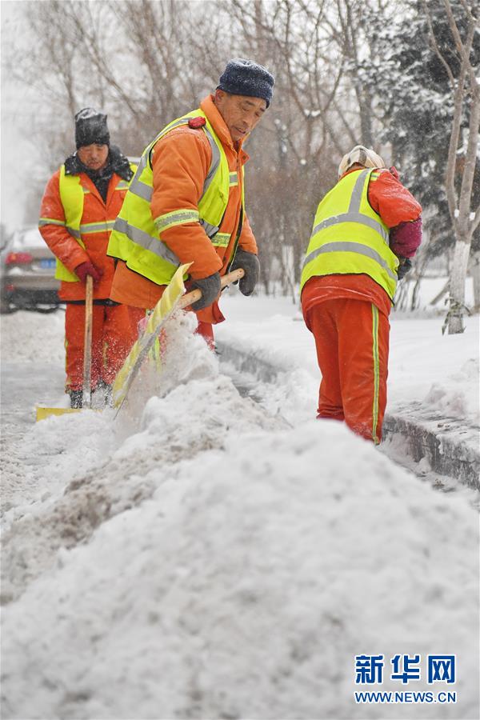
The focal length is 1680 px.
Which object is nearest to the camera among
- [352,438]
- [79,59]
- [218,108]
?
[352,438]

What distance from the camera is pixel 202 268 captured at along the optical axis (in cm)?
743

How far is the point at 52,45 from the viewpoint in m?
41.6

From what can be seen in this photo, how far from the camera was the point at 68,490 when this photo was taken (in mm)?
4988

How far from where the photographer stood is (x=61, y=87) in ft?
151

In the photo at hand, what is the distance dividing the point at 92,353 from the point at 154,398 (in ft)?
19.9

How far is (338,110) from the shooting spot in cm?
2261

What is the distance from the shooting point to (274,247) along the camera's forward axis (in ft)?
116

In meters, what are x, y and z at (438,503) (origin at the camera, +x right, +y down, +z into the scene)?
(0.45, 0.32, 3.80)

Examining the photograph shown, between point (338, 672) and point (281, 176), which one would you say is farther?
point (281, 176)

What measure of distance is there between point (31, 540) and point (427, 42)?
641 inches

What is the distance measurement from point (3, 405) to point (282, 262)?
20443mm

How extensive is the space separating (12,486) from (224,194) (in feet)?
5.59

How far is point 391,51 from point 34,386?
7608 mm

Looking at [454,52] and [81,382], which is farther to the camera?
[454,52]

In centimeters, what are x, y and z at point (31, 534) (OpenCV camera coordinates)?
(-55, 46, 448)

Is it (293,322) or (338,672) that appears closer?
(338,672)

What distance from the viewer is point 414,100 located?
2016 centimetres

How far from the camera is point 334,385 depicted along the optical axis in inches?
331

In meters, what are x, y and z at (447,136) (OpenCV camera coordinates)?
(2.54, -2.73, 20.58)

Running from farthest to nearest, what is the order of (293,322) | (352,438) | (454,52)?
(293,322) → (454,52) → (352,438)

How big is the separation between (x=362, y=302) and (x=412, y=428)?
3.08 ft

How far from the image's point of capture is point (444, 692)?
10.7 ft
